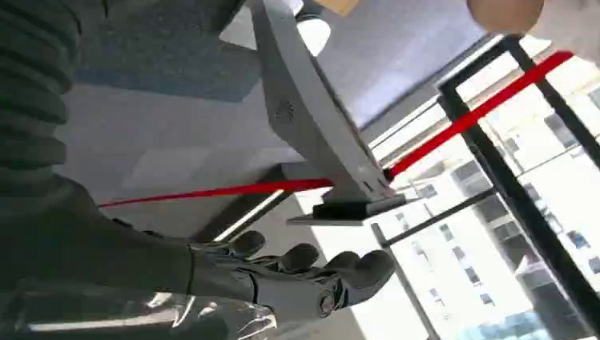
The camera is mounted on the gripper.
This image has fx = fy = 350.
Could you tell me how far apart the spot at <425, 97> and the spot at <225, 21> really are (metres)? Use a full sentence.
The distance separating the spot at <425, 97> and the spot at <225, 21> is roughly 2.20 m.
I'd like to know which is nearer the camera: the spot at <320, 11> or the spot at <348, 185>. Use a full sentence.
Of the spot at <320, 11> and the spot at <348, 185>, nearest the camera position is the spot at <348, 185>.
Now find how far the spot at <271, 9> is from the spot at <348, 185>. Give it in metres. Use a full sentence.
The actual distance between the spot at <348, 185> and the spot at <271, 9> is close to 0.83 m.
